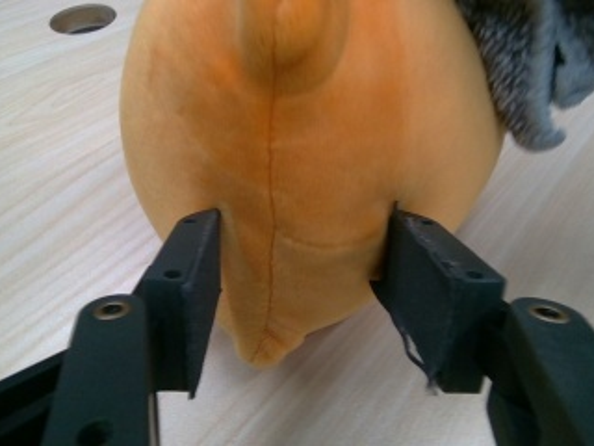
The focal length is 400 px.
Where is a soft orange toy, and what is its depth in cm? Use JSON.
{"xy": [309, 116], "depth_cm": 7.5}
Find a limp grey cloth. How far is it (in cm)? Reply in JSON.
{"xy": [554, 43], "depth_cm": 10.1}
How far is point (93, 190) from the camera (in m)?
0.20
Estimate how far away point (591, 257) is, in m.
0.17
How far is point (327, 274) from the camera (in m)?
0.09
